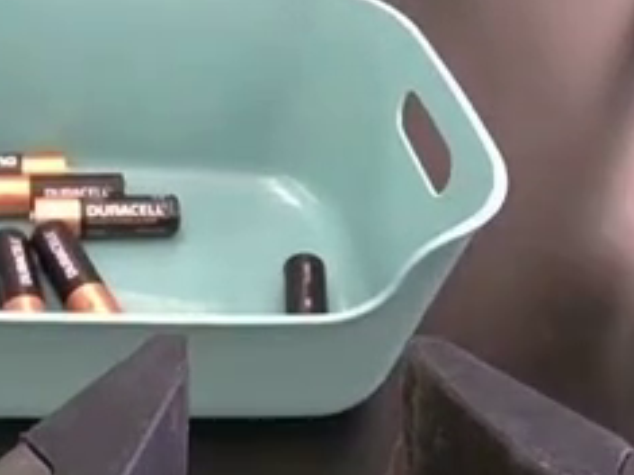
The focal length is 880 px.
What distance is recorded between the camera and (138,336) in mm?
224

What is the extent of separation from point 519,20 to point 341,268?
0.269 metres

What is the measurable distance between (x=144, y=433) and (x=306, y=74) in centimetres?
26.8

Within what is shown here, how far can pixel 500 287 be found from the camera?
1.075 feet

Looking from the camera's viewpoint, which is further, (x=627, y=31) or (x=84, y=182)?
(x=627, y=31)

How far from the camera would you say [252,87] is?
1.098ft

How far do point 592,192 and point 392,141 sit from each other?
123mm

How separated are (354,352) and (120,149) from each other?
14.8 cm

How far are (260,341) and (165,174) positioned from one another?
5.28 inches

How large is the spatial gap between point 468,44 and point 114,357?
1.057 feet

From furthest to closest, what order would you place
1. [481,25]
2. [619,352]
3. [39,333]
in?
[481,25], [619,352], [39,333]

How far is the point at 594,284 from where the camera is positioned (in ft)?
1.111

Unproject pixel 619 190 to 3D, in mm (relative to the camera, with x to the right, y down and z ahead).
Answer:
(128, -20, 392)

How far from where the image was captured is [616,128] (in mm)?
436

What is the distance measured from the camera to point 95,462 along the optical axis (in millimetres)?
69

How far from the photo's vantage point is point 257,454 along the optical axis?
0.859ft

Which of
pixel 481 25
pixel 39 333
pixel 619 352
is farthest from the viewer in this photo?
pixel 481 25

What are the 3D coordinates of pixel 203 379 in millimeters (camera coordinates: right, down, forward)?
(-32, 40, 244)

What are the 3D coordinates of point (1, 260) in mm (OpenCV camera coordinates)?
(-109, 8, 291)

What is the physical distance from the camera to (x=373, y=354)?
24.9 cm

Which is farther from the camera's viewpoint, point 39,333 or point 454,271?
point 454,271

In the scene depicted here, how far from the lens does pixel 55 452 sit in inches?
2.78
